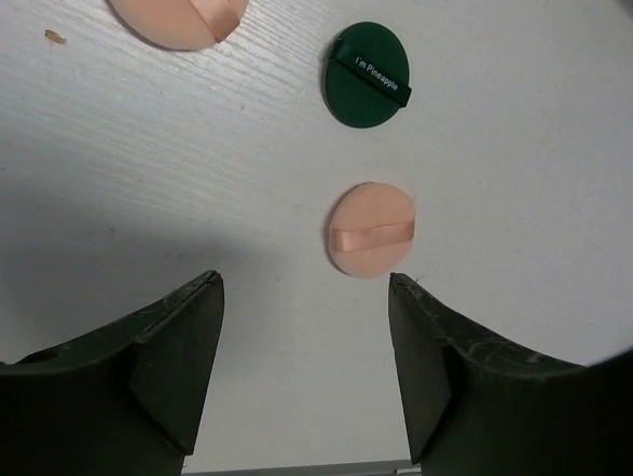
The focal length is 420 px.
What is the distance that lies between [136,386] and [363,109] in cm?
18.3

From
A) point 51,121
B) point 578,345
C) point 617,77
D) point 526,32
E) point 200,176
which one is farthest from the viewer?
point 578,345

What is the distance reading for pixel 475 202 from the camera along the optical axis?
0.964ft

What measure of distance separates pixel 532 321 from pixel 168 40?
1.192 ft

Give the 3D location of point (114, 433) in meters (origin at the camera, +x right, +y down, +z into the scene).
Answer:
(-0.035, 0.034, 0.073)

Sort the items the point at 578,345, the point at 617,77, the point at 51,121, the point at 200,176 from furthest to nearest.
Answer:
the point at 578,345
the point at 617,77
the point at 200,176
the point at 51,121

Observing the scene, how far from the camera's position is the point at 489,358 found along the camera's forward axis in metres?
0.073

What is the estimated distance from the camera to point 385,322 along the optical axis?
292mm

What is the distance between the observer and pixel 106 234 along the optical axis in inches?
7.50

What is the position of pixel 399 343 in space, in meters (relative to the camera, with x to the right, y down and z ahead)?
(0.025, 0.032, 0.128)

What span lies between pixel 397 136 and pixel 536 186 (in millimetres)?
143

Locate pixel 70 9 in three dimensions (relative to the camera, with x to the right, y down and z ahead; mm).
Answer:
(-93, -86, 158)

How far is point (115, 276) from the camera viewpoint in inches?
7.83

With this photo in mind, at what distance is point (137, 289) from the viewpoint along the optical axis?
20.5 cm

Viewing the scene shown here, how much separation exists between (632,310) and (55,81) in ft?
1.864

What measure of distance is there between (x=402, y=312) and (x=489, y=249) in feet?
0.733

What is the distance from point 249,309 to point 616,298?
410 millimetres

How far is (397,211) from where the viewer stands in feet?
0.818

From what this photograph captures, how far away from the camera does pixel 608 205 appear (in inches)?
14.78

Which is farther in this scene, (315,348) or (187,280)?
(315,348)

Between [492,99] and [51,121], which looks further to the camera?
[492,99]

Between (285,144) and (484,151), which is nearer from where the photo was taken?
(285,144)

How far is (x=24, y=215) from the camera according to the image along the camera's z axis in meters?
0.174
